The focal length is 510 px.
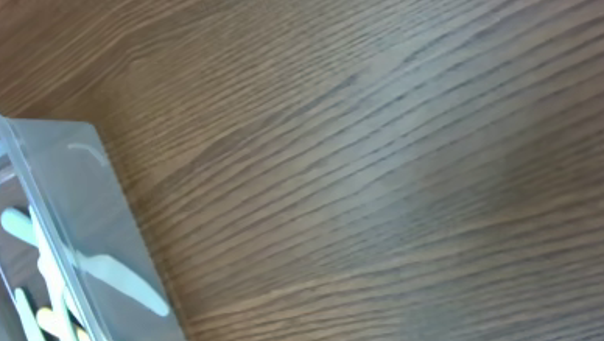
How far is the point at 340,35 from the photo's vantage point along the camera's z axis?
0.337 metres

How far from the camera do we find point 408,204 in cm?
33.7

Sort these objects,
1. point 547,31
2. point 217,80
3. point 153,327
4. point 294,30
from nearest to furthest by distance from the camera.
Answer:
point 547,31, point 294,30, point 217,80, point 153,327

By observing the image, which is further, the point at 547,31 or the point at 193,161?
the point at 193,161

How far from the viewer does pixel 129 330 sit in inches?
15.46

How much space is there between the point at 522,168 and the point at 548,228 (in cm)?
4.0

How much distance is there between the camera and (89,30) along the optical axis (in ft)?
1.299

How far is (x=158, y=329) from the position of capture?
15.88 inches

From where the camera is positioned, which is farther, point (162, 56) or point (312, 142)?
point (162, 56)

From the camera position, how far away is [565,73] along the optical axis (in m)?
0.299

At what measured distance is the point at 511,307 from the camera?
1.066 feet

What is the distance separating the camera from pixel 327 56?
1.120 ft

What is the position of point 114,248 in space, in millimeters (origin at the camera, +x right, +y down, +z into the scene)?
(-138, 58, 368)

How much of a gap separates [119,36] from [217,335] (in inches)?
9.65

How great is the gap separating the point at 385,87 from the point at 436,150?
2.06 inches

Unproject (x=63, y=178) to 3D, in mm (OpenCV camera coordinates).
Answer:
(-162, 5, 339)

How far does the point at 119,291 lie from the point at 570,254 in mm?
310

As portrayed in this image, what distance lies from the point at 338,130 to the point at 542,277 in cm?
16.1

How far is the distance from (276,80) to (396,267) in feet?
0.502

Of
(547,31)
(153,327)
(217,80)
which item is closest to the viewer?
(547,31)

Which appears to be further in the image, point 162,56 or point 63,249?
point 162,56

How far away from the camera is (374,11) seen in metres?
0.328

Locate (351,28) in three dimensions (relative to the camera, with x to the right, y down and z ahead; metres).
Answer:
(0.032, -0.092, 0.334)
